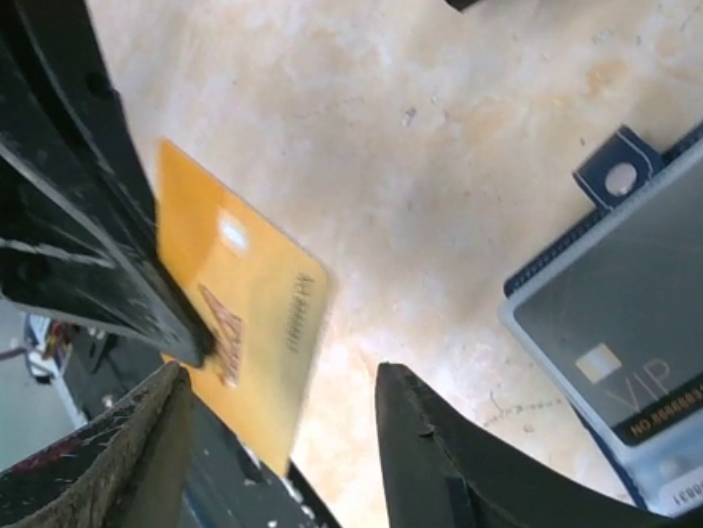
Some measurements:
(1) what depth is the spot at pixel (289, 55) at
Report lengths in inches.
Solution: 14.4
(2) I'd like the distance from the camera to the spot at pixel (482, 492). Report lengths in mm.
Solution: 79
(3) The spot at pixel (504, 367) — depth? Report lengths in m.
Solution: 0.255
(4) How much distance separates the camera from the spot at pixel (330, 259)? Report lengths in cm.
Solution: 32.5
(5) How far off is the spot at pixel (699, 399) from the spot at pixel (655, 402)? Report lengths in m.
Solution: 0.011
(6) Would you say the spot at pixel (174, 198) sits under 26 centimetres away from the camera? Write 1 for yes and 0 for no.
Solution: 1
